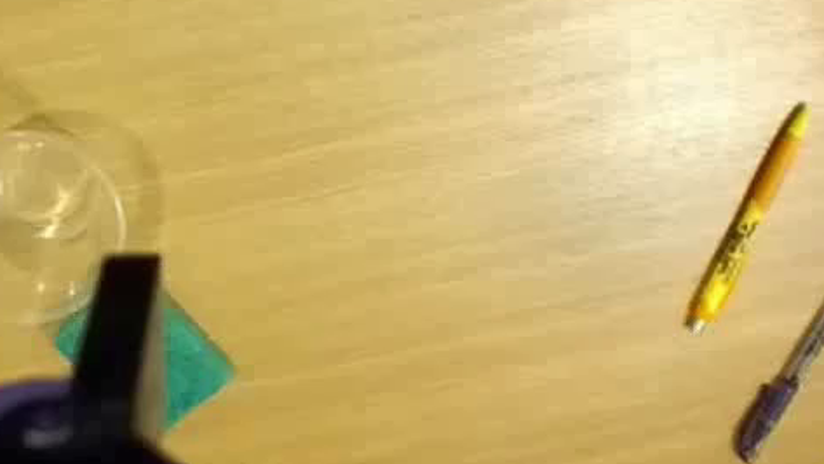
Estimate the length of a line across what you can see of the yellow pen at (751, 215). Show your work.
Physical size ~ 13.6 cm
Opposite edges: (693, 332), (806, 106)
Size in pixels = sqrt((806 - 693)**2 + (332 - 106)**2) = 253 px
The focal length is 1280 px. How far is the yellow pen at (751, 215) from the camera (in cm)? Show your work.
Depth = focal length * physical size / size in pixels = 1280 * 13.6 / 253 = 68.8 cm
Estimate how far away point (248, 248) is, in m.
0.69
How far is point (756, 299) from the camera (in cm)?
71.4
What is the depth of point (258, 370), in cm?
71.5
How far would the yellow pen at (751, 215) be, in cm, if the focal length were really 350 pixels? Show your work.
Depth = focal length * physical size / size in pixels = 350 * 13.6 / 253 = 18.8 cm
